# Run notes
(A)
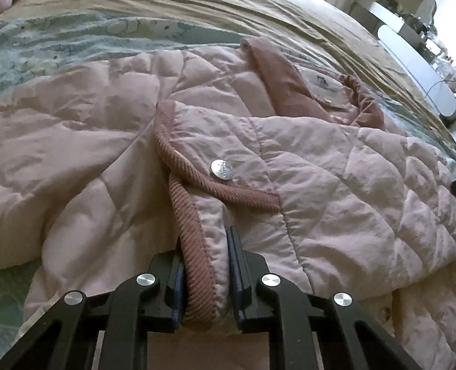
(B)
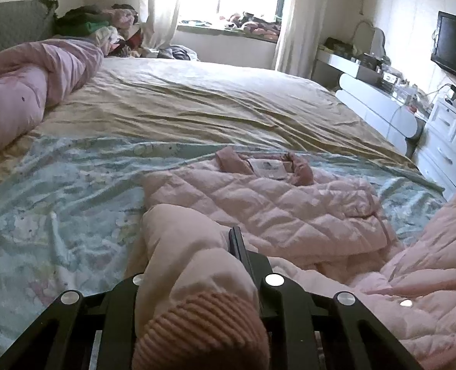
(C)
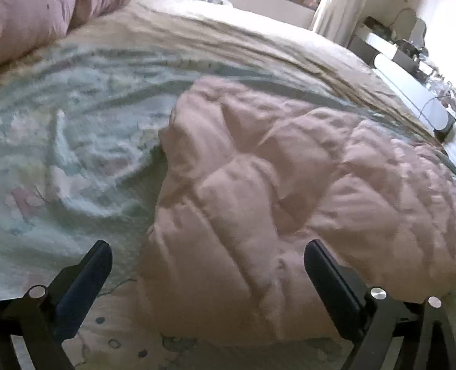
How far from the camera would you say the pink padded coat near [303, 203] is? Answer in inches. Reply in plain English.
About 6.6 in.

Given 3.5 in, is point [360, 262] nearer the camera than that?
No.

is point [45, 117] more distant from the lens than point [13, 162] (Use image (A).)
Yes.

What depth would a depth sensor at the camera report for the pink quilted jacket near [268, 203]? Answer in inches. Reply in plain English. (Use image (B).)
Looks like 15.5 in.

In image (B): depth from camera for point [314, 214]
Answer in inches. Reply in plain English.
Close to 15.2 in.

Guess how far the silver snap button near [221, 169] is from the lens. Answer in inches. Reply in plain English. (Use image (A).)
Roughly 5.3 in.

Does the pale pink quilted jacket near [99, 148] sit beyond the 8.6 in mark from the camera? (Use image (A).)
No.

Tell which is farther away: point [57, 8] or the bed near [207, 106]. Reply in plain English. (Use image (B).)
Point [57, 8] is further away.

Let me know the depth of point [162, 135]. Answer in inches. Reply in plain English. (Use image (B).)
It's about 25.1 in away.

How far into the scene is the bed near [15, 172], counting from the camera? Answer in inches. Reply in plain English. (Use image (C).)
8.0 in, roughly.

